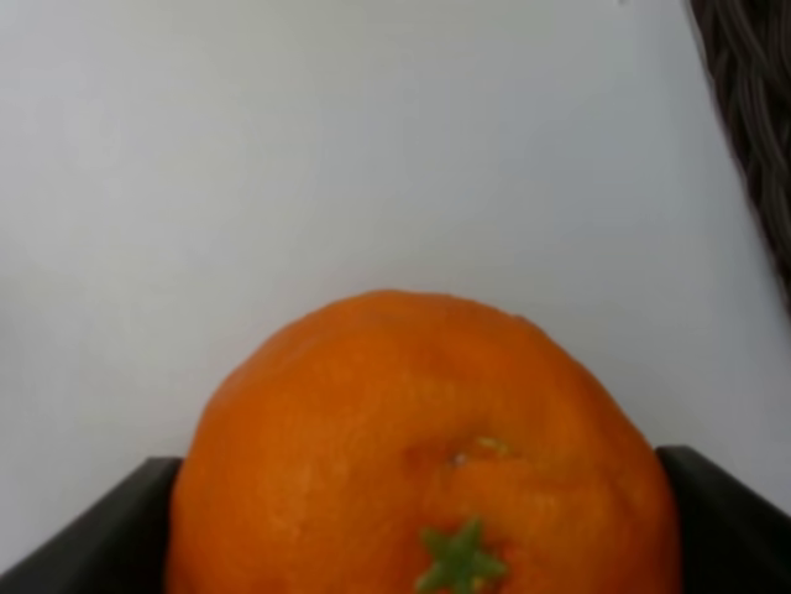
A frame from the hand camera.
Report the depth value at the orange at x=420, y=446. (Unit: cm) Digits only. 9.4
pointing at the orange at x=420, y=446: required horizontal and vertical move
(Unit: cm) left 0.1, up 2.1
